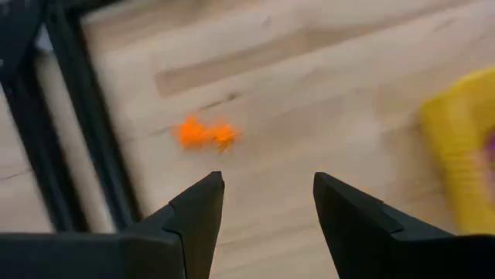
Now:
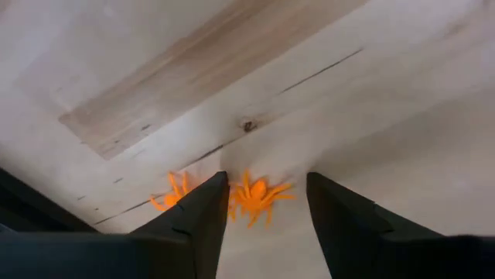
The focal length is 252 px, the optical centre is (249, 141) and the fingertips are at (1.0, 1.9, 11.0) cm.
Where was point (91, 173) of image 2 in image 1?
[149, 105]
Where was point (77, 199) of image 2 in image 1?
[128, 120]
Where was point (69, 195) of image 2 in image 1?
[125, 117]
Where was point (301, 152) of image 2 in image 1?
[253, 116]
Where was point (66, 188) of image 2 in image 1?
[126, 112]
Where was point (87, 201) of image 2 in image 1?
[133, 122]
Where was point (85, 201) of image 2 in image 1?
[132, 122]
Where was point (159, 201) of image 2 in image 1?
[175, 130]
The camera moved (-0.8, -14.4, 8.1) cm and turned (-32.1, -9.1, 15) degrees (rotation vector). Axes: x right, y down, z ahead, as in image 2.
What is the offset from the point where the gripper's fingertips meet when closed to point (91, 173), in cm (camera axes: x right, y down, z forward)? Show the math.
In image 1: (149, 105)
Lens distortion: small
With the camera's turn undone = (149, 105) rotated by (32.1, 9.1, -15) degrees = (148, -31)
Disparity in y = -31 - 173 = -204 px
Pixels from centre = -31 - 141 = -172 px
Depth = (focal length × move down - pixels from centre × move ahead) / disparity = (252 × (-14.4) - (-172) × 8.1) / (-204) = (-3628.8 - (-1393.2)) / (-204) = -2235.6 / (-204) = 11.0 cm
Right of the camera = (x - centre x) × depth / focal length = (91 - 249) × 11.0 / 252 = -6.9 cm
Down from the camera = (y - centre y) × depth / focal length = (173 - 141) × 11.0 / 252 = 1.4 cm
From the fingertips = (right, down, depth) - fingertips = (-6.9, 1.4, 11.0) - (1.0, 1.9, 11.0) = (-7.9, -0.5, 0.0) cm
If I closed now, would that point be between the fingertips? no
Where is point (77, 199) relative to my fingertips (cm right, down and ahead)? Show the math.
In image 1: (128, 120)
Lens distortion: small
With the camera's turn undone = (128, 120) rotated by (32.1, 9.1, -15) degrees = (136, -3)
Disparity in y = -3 - 199 = -202 px
Pixels from centre = -3 - 141 = -144 px
Depth = (focal length × move down - pixels from centre × move ahead) / disparity = (252 × (-14.4) - (-144) × 8.1) / (-202) = (-3628.8 - (-1166.4)) / (-202) = -2462.4 / (-202) = 12.2 cm
Right of the camera = (x - centre x) × depth / focal length = (77 - 249) × 12.2 / 252 = -8.3 cm
Down from the camera = (y - centre y) × depth / focal length = (199 - 141) × 12.2 / 252 = 2.8 cm
From the fingertips = (right, down, depth) - fingertips = (-8.3, 2.8, 12.2) - (1.0, 1.9, 11.0) = (-9.3, 0.9, 1.2) cm
If I closed now, would that point be between the fingertips? no
